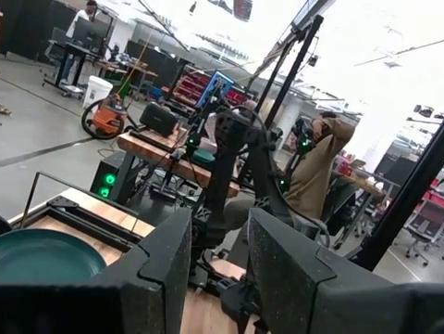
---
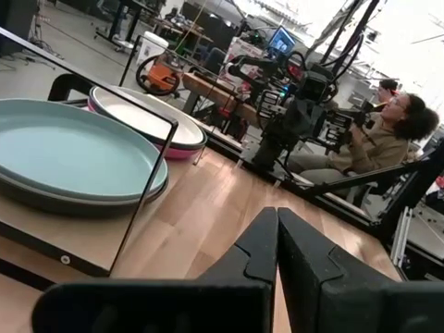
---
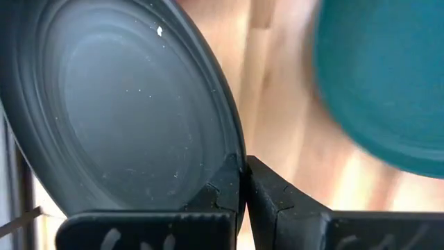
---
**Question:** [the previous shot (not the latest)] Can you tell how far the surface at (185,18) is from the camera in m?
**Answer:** 5.12 m.

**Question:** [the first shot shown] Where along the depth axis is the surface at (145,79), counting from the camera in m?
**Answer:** 5.45 m.

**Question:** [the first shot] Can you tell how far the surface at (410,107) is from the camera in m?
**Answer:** 4.87 m.

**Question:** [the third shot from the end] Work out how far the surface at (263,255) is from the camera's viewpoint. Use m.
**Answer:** 0.09 m.

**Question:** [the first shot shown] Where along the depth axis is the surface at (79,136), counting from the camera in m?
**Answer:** 4.09 m.

